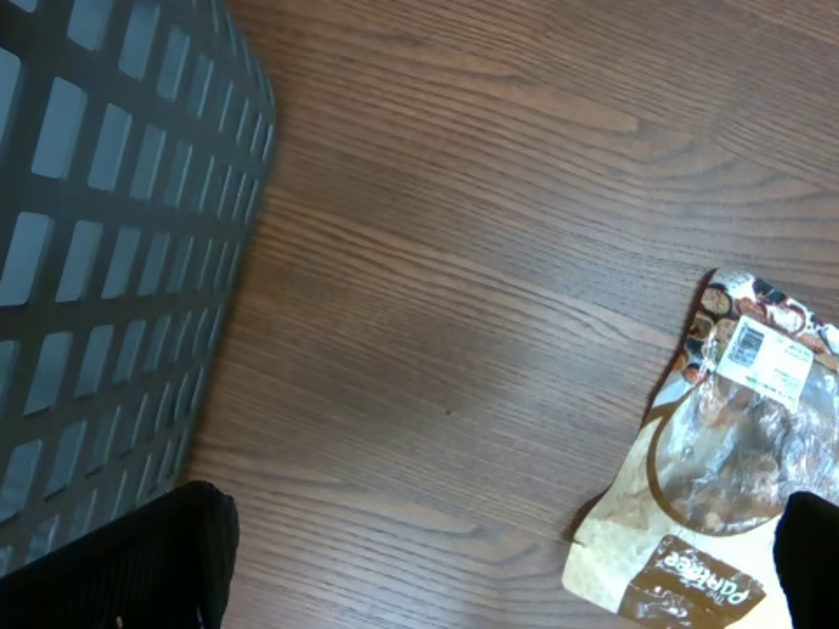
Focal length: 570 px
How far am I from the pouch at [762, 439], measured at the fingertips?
0.298 m
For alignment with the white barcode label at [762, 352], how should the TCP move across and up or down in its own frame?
0.160 m to the right / 0.100 m down
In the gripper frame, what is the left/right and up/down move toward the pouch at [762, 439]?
0.158 m to the right / 0.146 m down
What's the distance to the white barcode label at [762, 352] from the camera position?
0.347 m
